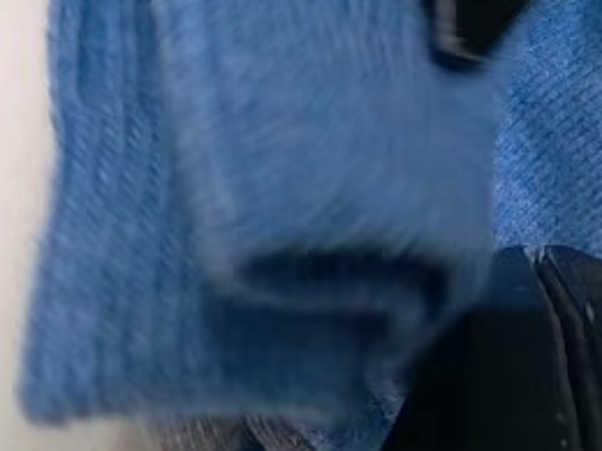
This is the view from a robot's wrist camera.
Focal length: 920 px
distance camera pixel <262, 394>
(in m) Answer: around 0.083 meters
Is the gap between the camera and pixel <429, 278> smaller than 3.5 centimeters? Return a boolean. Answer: false
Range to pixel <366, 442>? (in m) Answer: around 0.085 meters
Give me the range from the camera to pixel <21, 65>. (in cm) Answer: around 12.5 centimeters
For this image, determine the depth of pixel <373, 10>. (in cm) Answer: around 6.9 centimeters
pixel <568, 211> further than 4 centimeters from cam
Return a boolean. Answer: true
